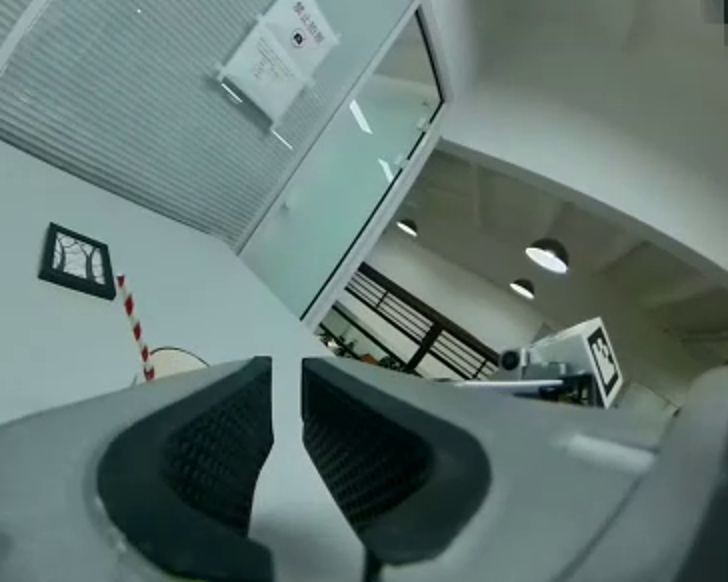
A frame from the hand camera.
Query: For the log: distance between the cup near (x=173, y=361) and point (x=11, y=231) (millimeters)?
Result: 351
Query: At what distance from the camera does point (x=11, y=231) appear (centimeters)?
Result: 24.3
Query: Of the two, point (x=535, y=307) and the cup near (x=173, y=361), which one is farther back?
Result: point (x=535, y=307)
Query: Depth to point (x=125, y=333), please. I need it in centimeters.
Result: 32.2
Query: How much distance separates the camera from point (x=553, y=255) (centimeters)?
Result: 334.3
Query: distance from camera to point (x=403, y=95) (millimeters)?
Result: 1646
